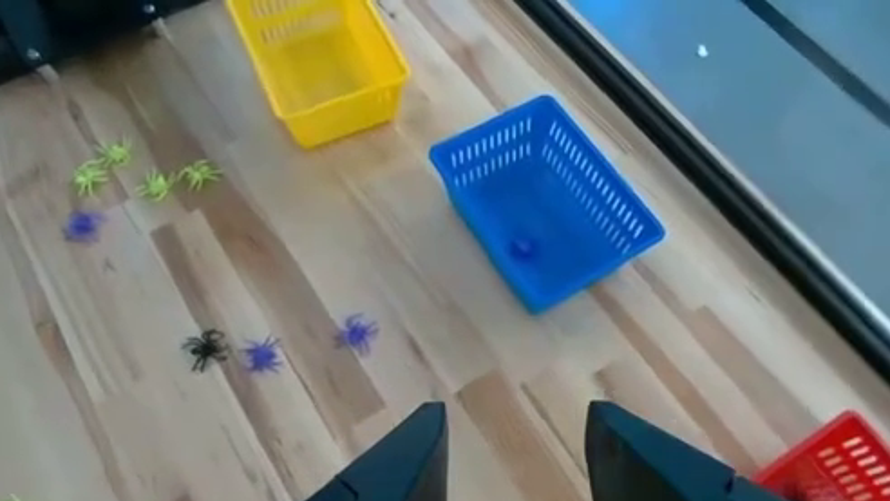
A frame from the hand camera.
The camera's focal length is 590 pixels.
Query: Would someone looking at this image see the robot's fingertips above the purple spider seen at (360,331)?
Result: no
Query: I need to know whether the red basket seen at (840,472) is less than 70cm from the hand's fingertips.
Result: yes
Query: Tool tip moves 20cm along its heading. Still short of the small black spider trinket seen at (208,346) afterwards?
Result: yes
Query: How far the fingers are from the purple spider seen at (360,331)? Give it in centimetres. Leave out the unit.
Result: 35.2
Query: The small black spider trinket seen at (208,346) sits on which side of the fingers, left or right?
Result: left
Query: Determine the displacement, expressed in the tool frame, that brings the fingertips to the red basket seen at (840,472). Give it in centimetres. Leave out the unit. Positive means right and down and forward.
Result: (24.4, 18.0, 24.5)
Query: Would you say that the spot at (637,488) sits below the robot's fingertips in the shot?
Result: yes
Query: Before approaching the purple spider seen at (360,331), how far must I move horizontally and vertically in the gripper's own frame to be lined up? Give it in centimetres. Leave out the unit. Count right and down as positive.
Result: (-9.4, 10.5)
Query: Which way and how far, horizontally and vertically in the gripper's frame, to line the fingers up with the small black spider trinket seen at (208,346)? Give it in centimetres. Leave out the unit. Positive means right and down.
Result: (-20.7, 11.3)
